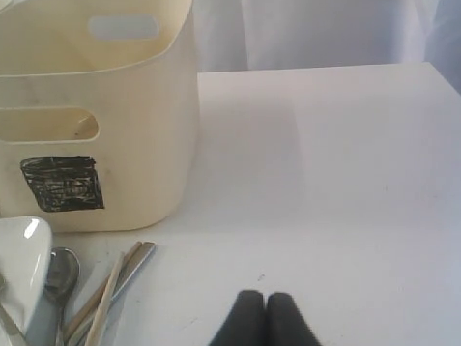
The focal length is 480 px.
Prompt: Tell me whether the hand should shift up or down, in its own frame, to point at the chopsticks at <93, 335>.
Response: Down.

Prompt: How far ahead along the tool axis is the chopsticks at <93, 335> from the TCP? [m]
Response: 0.148 m.

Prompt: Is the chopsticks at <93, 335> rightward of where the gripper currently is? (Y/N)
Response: N.

